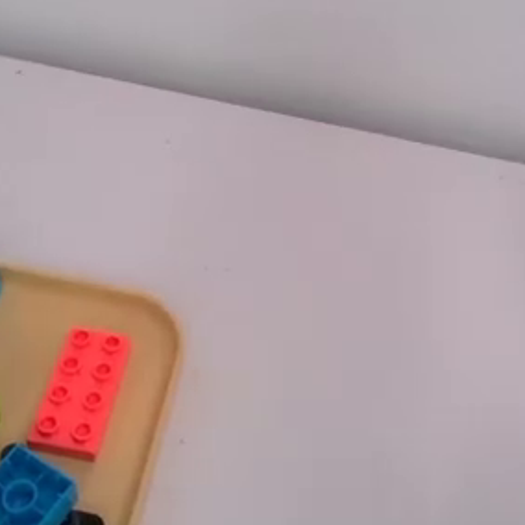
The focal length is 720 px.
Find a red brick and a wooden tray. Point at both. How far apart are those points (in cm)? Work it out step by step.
Red brick: at (84, 392), depth: about 34.4 cm
Wooden tray: at (150, 387), depth: about 36.3 cm
Offset across the image: about 2.8 cm
Depth offset = 36.3 - 34.4 = 1.9 cm
Straight-line distance = sqrt(offset across the image^2 + depth offset^2) = sqrt(2.8^2 + 1.9^2) = 3.4 cm
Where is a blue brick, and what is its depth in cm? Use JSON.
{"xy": [21, 498], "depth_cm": 29.3}
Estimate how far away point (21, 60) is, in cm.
53.4
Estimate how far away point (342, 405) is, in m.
0.376
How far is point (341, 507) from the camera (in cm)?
33.9
